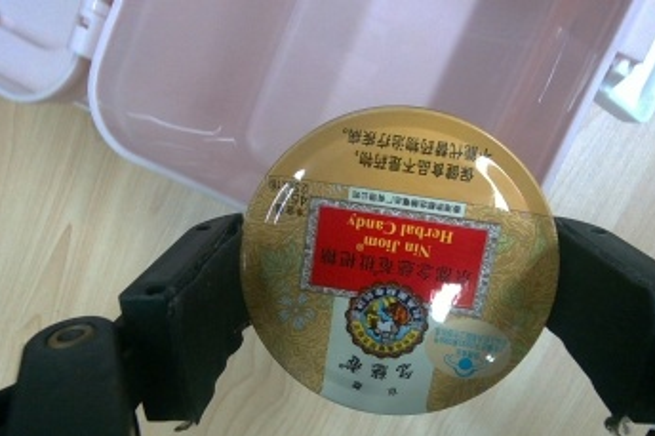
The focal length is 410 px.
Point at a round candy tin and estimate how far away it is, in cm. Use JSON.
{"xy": [398, 252], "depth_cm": 8.6}
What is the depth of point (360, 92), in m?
0.25
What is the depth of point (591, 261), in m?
0.08
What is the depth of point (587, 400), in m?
0.26
